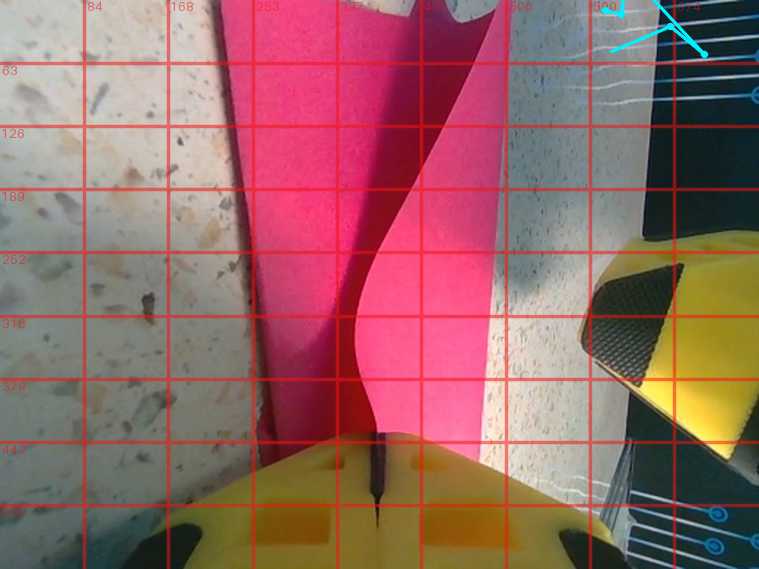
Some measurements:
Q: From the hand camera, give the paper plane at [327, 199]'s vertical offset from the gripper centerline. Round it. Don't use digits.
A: Up four centimetres
